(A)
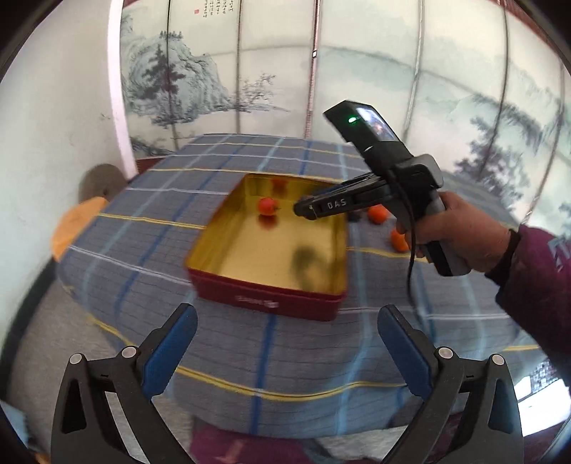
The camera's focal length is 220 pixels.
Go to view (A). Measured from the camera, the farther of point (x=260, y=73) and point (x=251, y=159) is point (x=260, y=73).
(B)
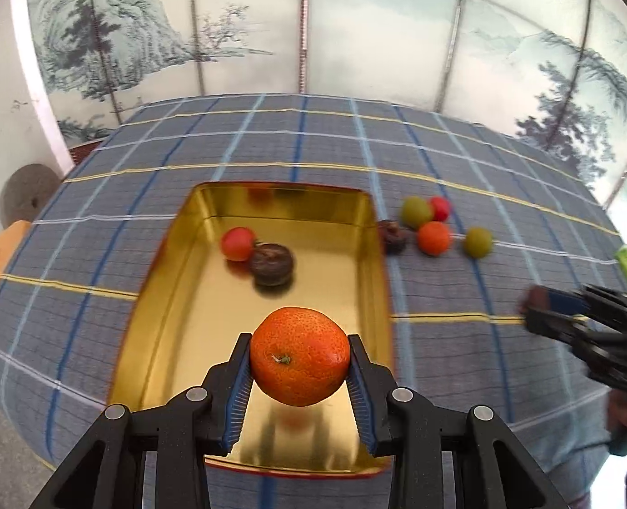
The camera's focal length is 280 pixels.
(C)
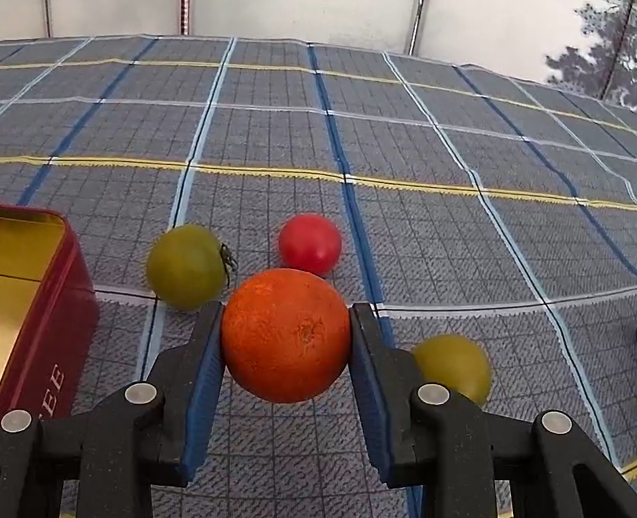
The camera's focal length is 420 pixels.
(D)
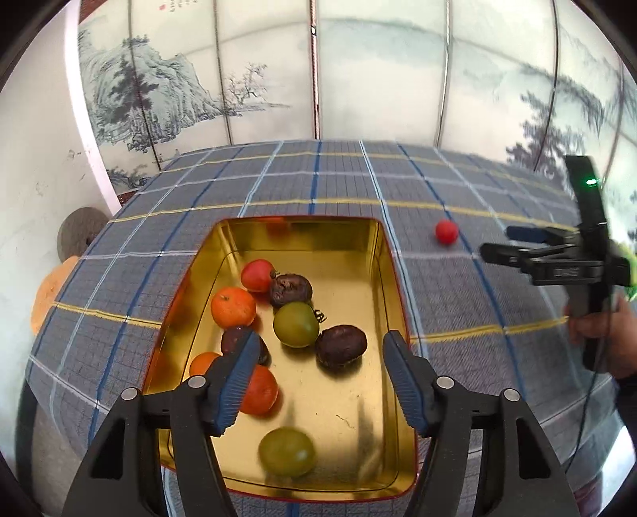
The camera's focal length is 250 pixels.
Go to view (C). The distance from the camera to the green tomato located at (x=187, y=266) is 0.167 m.
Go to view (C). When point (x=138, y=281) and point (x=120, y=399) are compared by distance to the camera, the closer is point (x=120, y=399).
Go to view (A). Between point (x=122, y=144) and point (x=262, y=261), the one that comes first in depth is point (x=262, y=261).
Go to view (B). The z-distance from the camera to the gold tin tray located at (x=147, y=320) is 0.180 m.
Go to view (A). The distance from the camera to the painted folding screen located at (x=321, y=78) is 0.810 m.
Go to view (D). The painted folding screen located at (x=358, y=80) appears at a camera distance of 0.683 m.
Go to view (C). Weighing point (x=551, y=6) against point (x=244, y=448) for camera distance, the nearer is point (x=244, y=448).
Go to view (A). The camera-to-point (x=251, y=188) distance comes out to 0.402 m.
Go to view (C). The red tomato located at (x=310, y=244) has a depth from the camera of 0.196 m.
